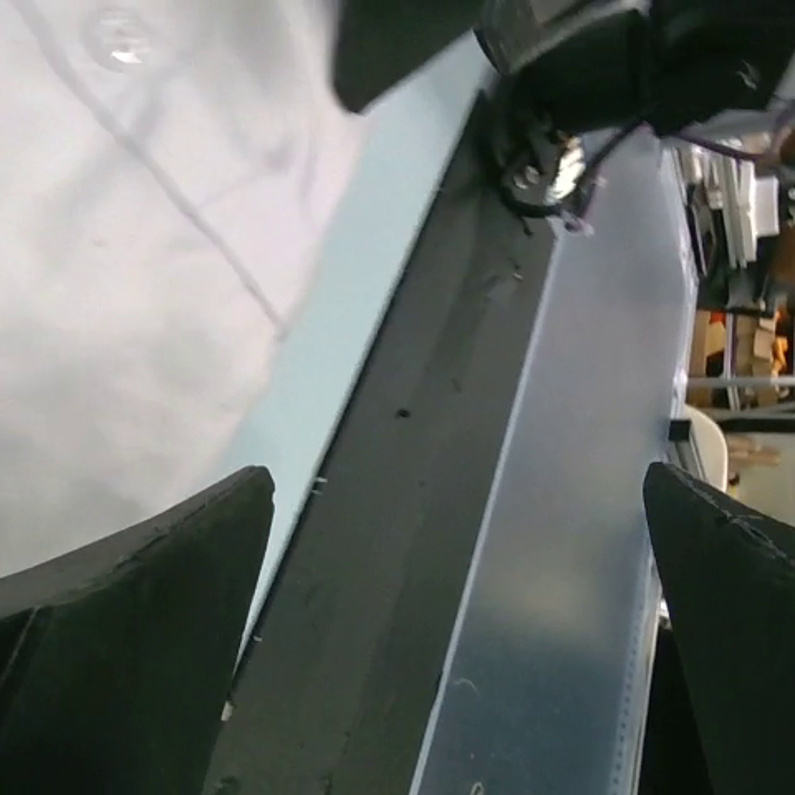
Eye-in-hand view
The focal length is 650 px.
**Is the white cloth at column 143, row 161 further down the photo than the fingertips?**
no

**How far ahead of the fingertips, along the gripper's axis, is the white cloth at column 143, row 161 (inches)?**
2.6 inches

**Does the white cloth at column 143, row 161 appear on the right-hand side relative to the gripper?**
no

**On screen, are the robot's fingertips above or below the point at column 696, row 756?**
above

